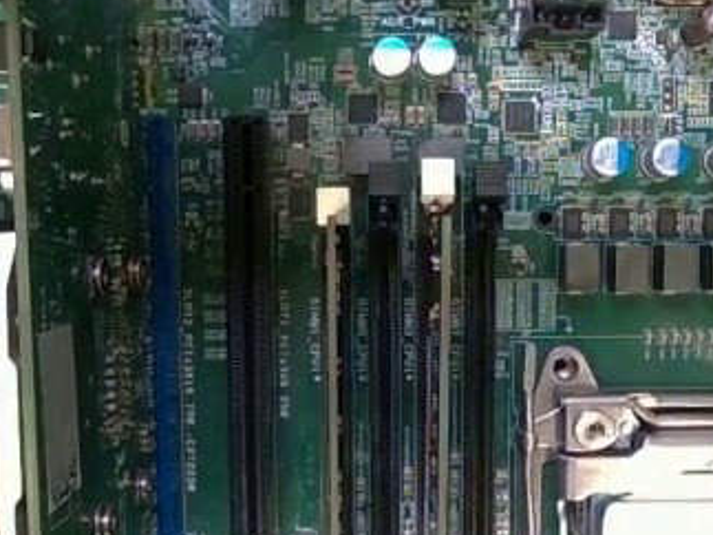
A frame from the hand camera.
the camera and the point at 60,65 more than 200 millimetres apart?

No

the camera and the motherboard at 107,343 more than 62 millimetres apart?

Yes

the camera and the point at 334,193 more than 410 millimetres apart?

No

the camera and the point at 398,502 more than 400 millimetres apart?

No

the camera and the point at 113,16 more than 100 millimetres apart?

Yes

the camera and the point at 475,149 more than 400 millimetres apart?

No

